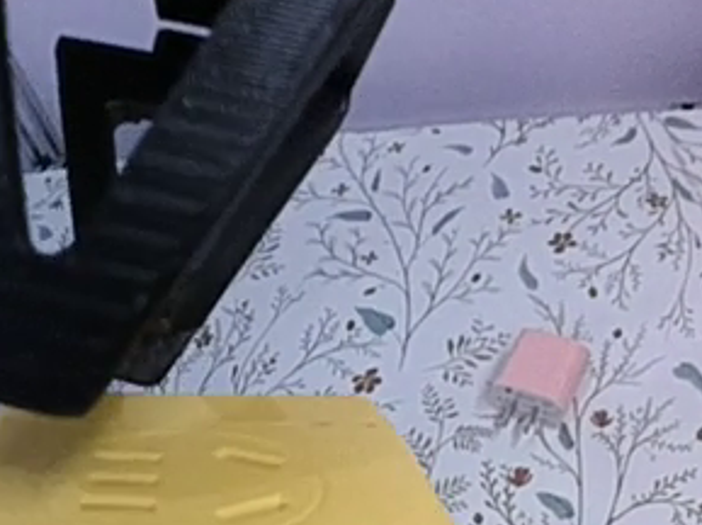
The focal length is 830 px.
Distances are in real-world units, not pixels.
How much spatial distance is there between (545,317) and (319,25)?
44.9 centimetres

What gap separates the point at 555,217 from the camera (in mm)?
561

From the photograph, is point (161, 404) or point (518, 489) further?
point (518, 489)

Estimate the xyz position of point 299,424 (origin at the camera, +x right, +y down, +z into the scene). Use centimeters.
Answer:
(-0.6, 2.1, 10.6)

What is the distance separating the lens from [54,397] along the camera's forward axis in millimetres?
72

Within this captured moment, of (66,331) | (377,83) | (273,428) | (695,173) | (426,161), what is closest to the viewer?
(66,331)

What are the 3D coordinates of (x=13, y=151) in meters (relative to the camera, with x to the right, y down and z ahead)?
(-0.031, -0.011, 0.073)

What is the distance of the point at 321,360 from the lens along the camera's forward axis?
1.697ft

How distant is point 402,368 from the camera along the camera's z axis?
496mm

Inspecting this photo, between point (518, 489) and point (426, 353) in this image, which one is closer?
point (518, 489)

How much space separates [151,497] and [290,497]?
14mm

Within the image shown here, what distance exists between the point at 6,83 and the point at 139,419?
0.049 metres

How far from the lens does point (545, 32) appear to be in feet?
2.218

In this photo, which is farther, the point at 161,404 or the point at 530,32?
the point at 530,32

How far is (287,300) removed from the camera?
565 mm

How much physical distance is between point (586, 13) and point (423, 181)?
20.7 centimetres

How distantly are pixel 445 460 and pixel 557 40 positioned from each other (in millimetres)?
398

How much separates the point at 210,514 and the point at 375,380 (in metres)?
0.420

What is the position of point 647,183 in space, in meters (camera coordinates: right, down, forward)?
(0.212, -0.056, 0.566)

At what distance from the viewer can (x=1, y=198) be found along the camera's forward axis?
0.232 feet

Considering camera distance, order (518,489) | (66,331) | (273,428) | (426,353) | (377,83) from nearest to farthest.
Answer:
1. (66,331)
2. (273,428)
3. (518,489)
4. (426,353)
5. (377,83)

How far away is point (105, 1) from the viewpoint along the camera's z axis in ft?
2.408

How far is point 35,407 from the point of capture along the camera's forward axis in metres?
0.073
